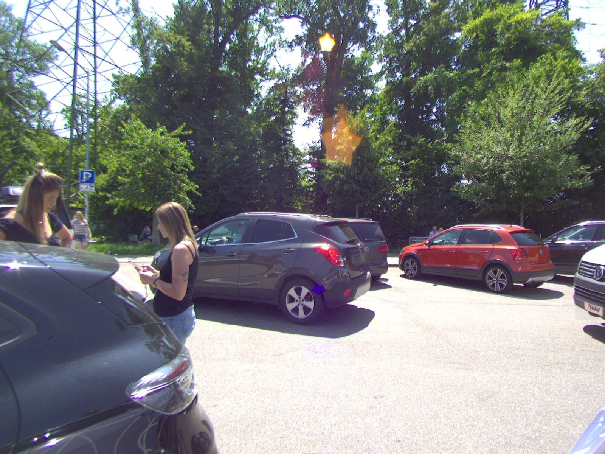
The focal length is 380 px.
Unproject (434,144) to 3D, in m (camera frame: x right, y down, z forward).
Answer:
(8.69, -5.24, 24.46)

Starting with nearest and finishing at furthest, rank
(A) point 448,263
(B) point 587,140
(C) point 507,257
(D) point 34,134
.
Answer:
(C) point 507,257
(A) point 448,263
(B) point 587,140
(D) point 34,134

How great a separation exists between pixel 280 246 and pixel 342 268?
3.32 feet

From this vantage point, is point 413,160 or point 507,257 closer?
point 507,257

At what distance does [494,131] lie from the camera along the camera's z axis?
1772 centimetres

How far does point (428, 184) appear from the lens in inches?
953

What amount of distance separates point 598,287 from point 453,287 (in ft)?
12.3

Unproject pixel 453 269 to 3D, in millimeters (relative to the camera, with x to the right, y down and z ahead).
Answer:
(3720, 1014, 9113)

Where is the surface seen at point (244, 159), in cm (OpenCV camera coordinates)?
(-437, -496, 2852)

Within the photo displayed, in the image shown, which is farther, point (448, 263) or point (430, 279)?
point (430, 279)

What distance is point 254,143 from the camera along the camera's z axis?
92.7ft

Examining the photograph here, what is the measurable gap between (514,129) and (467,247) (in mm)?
11894

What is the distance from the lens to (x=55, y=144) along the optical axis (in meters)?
54.4

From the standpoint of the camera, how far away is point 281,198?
2962cm

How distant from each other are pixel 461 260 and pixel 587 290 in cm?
372

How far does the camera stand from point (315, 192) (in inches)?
1087

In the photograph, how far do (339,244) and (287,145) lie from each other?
22.0 metres

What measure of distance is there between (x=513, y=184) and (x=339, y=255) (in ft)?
49.4

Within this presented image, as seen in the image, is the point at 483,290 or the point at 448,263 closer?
the point at 483,290

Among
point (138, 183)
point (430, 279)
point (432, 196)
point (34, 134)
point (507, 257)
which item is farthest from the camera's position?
point (34, 134)

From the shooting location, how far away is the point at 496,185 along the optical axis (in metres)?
17.4

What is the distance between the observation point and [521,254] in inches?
311

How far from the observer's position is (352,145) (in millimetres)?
18880
